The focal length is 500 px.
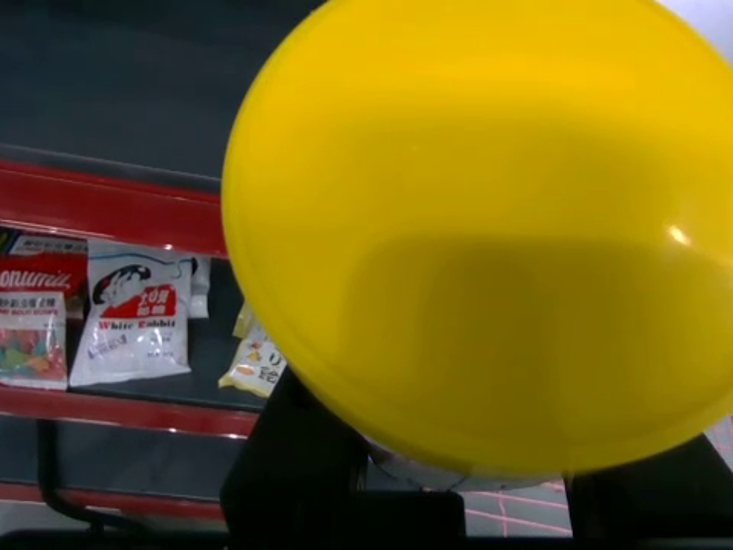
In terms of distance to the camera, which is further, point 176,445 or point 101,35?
point 176,445

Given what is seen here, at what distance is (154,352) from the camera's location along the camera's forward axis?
0.655m

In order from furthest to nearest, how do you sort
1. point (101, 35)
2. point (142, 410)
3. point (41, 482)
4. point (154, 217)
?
point (41, 482) > point (142, 410) > point (101, 35) > point (154, 217)

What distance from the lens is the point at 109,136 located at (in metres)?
0.311

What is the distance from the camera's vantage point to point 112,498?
93.4 centimetres

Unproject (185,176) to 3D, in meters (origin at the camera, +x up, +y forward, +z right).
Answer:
(0.057, 0.299, -0.104)

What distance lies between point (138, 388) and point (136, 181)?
430 mm

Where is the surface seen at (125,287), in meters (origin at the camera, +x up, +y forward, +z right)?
(-0.017, 0.671, -0.306)

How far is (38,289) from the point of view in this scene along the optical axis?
2.158 feet

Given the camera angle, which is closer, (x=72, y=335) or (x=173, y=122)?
(x=173, y=122)

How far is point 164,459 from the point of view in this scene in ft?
3.169

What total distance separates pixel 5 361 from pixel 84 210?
45.6 centimetres

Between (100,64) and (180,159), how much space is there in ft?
0.361

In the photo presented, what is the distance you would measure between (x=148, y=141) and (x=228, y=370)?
410mm

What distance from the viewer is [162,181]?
0.297 metres

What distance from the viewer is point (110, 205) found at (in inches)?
11.80

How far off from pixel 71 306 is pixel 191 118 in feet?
1.461

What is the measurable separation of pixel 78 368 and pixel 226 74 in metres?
0.458

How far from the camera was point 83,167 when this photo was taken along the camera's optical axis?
0.296 meters

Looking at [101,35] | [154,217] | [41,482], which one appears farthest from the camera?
[41,482]

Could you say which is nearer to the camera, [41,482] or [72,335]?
[72,335]

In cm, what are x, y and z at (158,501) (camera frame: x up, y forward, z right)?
(-40.7, 93.2, -37.1)

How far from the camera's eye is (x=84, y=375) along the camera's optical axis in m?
0.645
